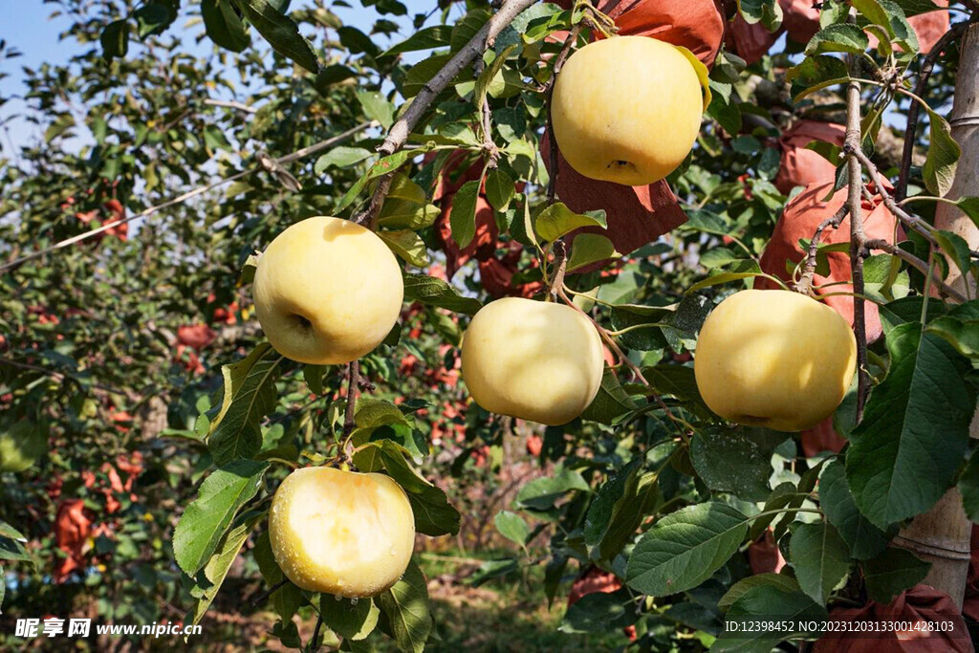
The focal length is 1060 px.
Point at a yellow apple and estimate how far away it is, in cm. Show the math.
Location: (773, 360)
Opposite edges: (695, 357), (856, 362)
Size in pixels = √((856 - 695)² + (362 - 357)²) = 161 px
Physical size ≈ 7.9 cm
Depth = focal length · physical size / size in pixels = 1060 · 7.9 / 161 = 52.0 cm
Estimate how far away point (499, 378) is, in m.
0.556
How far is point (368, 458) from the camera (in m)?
0.591
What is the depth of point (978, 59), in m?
0.654
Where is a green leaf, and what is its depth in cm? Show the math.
Location: (245, 404)
Opposite edges: (222, 464), (268, 342)
Size in pixels = √((268 - 222)² + (464 - 342)²) = 130 px
Physical size ≈ 7.8 cm
Depth = focal length · physical size / size in pixels = 1060 · 7.8 / 130 = 63.6 cm
